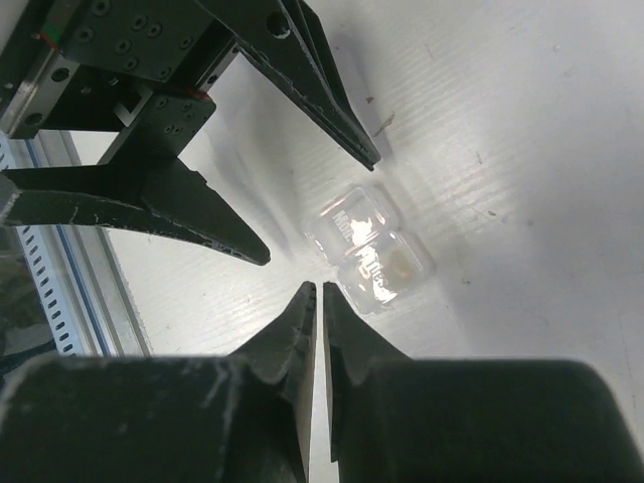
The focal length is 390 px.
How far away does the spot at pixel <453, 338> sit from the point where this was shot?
Around 19.9 cm.
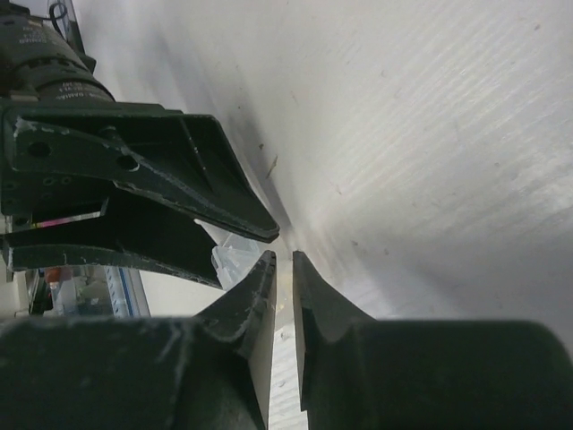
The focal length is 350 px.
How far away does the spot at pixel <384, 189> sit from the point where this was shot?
Around 15.0 cm.
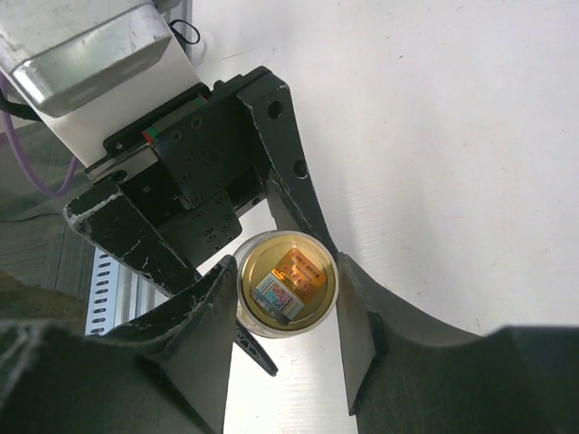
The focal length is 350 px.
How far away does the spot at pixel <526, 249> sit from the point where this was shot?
Around 29.6 cm.
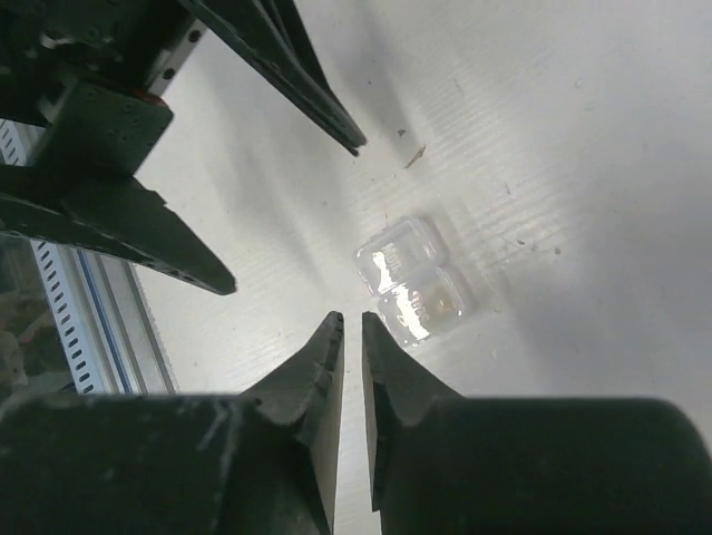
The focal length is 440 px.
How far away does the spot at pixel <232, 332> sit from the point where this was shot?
Around 29.5 cm.
